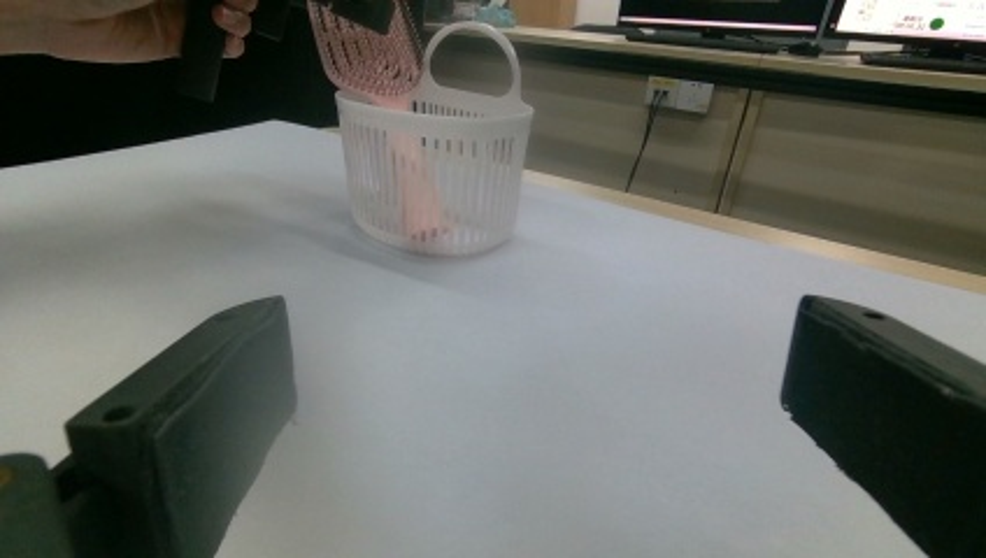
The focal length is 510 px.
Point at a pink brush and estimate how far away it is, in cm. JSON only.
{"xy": [370, 61], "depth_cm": 34.6}
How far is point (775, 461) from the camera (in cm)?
20.2
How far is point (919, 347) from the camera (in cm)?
7.0
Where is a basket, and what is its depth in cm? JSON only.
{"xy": [436, 154], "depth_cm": 30.2}
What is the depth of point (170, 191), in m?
0.427
